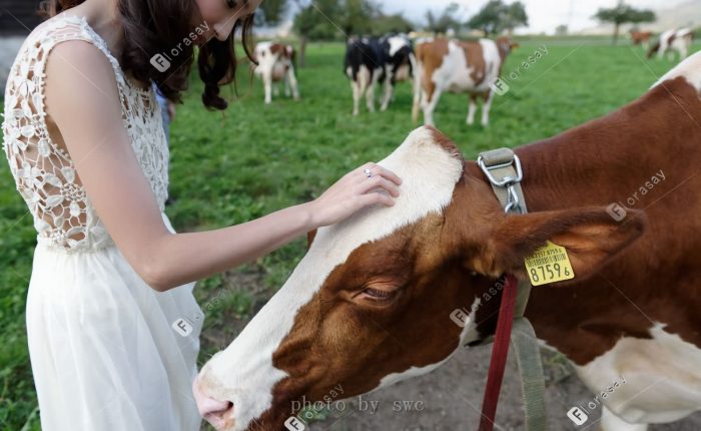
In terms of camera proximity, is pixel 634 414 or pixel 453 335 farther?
pixel 634 414

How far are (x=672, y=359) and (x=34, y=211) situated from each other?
2195 millimetres

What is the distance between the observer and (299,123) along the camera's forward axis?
959cm

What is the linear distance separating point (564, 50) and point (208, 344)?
110 feet

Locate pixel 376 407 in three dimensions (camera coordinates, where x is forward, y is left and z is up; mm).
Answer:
(2912, -135, -1015)

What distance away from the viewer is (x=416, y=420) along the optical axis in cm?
285

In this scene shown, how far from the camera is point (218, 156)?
7.04 metres

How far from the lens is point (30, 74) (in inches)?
54.5

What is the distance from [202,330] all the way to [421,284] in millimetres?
2231

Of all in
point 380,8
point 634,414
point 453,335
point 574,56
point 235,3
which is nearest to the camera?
point 235,3

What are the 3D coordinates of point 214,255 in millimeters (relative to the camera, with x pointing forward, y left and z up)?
(1297, 320, -93)

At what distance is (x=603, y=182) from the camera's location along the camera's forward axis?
1761mm

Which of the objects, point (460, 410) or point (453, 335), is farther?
point (460, 410)

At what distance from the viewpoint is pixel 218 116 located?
33.4ft

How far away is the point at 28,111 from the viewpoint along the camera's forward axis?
1421 millimetres

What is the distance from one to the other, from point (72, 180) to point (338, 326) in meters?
0.85

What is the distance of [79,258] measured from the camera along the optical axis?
165cm

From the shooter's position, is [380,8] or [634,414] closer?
[634,414]

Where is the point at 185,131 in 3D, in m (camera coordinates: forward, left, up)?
(8.70, 2.61, 1.32)

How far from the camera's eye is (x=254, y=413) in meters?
1.56

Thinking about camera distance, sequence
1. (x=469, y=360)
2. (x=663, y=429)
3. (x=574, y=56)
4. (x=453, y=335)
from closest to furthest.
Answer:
1. (x=453, y=335)
2. (x=663, y=429)
3. (x=469, y=360)
4. (x=574, y=56)

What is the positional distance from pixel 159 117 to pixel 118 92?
16.7 inches

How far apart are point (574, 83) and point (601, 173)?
557 inches
